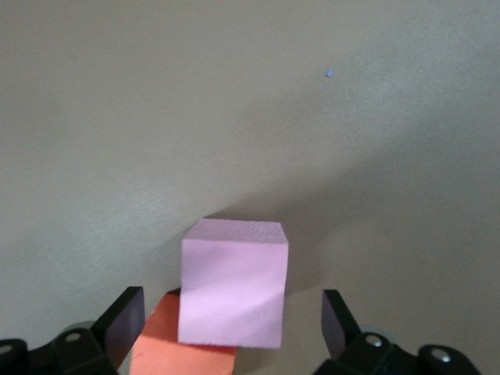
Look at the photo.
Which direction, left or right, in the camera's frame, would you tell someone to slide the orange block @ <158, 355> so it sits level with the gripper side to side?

right

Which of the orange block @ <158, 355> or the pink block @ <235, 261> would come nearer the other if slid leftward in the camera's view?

the pink block

